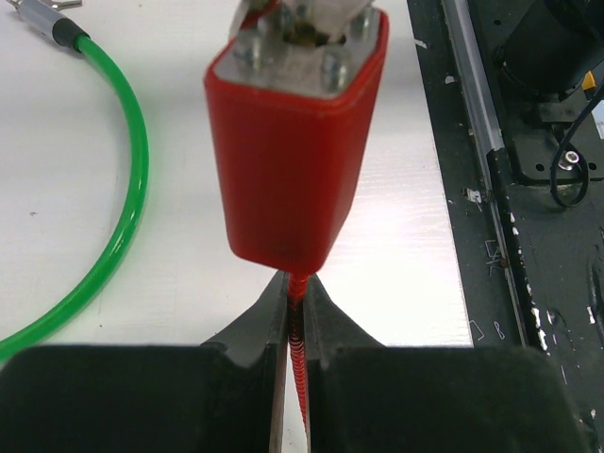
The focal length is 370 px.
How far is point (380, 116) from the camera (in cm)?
28.8
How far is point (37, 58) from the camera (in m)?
0.296
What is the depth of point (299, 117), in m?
0.062
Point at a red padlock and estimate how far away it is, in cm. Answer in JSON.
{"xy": [290, 104], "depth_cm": 6.0}
